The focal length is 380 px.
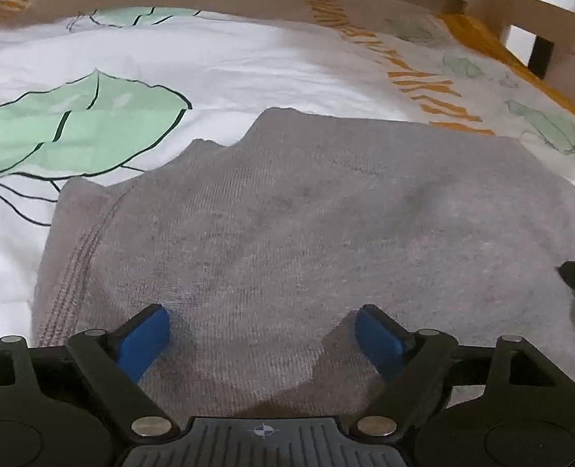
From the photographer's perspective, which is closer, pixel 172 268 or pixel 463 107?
pixel 172 268

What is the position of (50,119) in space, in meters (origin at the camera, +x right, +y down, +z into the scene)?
(-0.197, -0.096, 0.263)

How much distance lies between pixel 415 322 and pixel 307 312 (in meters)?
0.04

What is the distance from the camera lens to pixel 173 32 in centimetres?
47.6

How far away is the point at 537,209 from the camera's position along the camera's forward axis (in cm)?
20.9

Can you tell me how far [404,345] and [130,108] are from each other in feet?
1.04

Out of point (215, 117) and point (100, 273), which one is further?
point (215, 117)

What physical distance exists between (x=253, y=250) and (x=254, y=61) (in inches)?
14.77

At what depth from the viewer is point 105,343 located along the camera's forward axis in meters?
0.09

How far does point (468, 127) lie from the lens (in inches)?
15.65

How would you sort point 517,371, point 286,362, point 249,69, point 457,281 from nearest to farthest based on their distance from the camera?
1. point 517,371
2. point 286,362
3. point 457,281
4. point 249,69

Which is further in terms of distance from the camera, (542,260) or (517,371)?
(542,260)

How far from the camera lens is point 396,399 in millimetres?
70

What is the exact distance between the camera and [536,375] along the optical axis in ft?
0.25

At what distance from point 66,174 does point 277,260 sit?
158 millimetres

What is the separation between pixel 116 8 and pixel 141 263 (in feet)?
2.33

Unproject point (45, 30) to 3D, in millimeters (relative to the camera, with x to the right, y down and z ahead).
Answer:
(-425, -364, 506)

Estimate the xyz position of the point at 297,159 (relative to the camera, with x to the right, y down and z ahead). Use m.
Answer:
(0.005, -0.038, 0.193)

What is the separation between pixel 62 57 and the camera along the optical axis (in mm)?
382

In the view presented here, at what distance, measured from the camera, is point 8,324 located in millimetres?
125

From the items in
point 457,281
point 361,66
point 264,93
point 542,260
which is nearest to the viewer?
point 457,281

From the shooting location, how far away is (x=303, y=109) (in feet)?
1.15

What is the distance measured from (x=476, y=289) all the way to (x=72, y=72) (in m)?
0.46
